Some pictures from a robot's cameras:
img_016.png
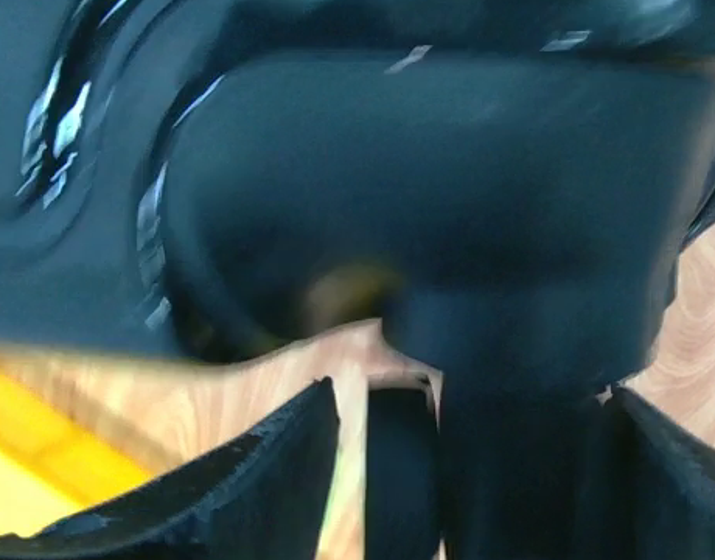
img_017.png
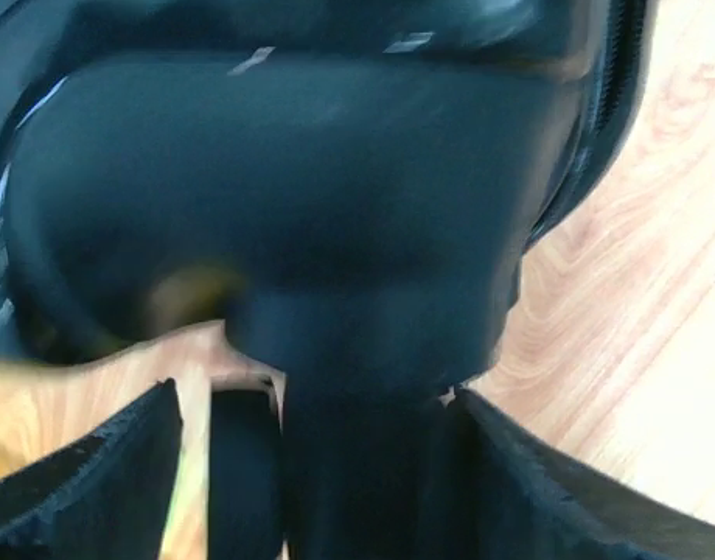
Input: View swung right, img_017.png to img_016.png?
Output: No.
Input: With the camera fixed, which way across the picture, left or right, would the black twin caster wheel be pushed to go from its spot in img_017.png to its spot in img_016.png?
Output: Right.
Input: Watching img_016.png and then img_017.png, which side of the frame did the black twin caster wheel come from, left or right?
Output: Right.
